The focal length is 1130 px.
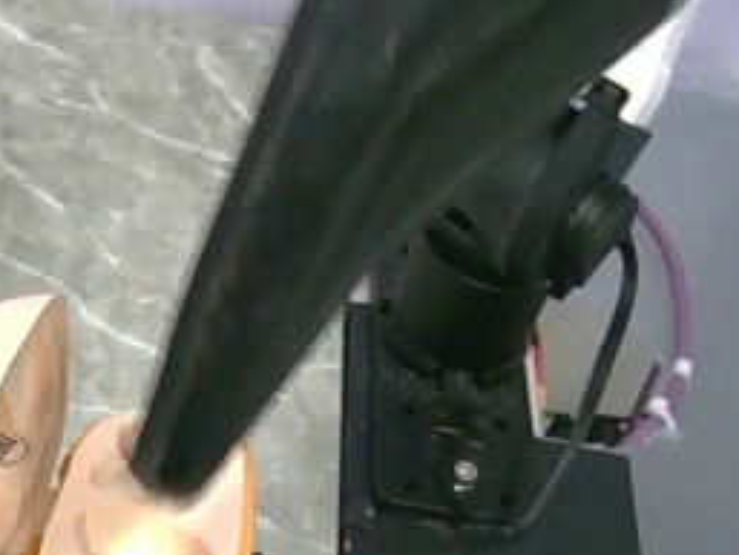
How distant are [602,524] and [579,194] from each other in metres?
0.145

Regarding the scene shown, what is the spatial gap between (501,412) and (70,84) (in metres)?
0.294

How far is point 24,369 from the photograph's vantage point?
0.394 feet

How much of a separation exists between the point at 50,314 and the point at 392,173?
0.058 metres

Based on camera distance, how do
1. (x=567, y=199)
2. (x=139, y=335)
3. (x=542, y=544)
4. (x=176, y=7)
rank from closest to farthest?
(x=567, y=199) → (x=542, y=544) → (x=139, y=335) → (x=176, y=7)

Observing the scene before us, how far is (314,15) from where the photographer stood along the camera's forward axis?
0.078 metres

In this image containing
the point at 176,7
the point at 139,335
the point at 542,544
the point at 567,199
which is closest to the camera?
the point at 567,199

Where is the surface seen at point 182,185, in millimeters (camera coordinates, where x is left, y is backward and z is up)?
(95, -572, 46)

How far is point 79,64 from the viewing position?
0.624 m

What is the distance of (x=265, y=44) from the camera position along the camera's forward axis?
68.2 cm

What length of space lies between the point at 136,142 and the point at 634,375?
0.894 ft

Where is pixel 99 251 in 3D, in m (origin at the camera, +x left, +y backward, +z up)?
(0.127, -0.524, 0.013)

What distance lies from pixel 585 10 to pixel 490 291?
1.185 feet

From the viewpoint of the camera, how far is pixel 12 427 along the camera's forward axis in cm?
11.5

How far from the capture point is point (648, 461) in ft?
1.669

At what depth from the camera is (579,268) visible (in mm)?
432

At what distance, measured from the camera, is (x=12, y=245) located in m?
0.513

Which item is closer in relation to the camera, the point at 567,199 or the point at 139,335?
the point at 567,199

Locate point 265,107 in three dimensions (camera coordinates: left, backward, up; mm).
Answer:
(7, -82, 12)

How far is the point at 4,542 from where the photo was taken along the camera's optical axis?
0.109 metres

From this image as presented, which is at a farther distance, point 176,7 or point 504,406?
point 176,7

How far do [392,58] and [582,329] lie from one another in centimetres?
50.0
